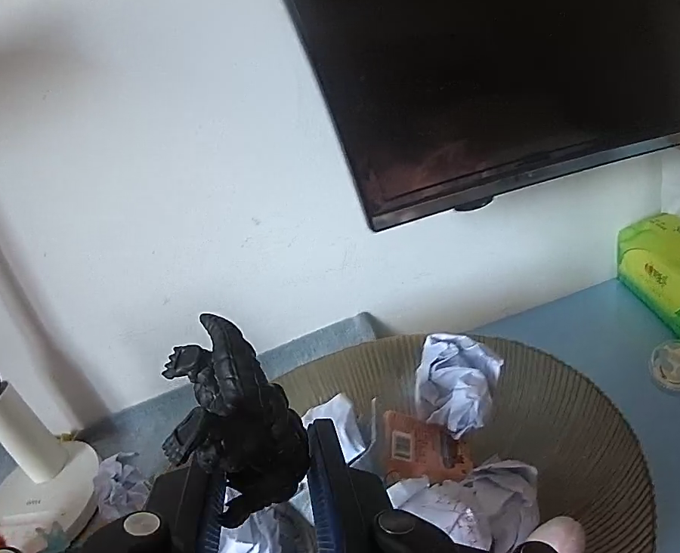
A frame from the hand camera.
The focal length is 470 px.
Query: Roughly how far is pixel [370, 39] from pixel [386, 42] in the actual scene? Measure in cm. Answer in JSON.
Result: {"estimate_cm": 0.8}
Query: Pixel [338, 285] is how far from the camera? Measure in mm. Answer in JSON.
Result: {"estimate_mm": 397}
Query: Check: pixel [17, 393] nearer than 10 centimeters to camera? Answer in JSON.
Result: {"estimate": false}
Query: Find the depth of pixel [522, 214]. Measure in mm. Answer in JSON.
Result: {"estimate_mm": 387}
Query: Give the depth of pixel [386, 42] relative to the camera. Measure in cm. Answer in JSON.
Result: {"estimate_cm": 22.2}
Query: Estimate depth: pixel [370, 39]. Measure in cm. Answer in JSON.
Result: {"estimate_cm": 22.1}
